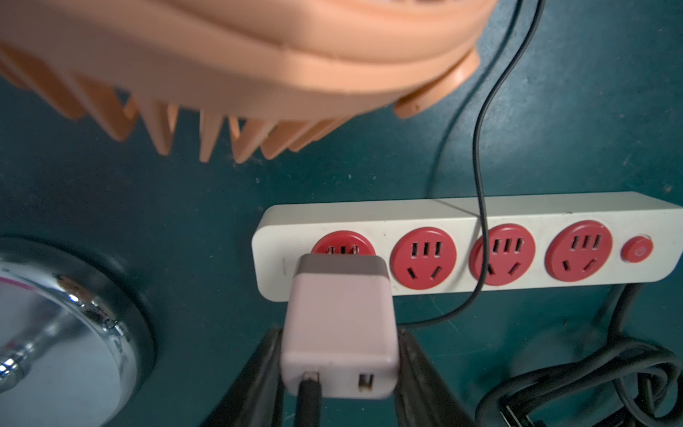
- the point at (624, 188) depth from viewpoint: 16 centimetres
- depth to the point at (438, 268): 14 centimetres
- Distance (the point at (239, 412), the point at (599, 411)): 36 centimetres
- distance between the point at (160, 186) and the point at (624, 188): 29 centimetres
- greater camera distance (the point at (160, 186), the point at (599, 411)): the point at (599, 411)
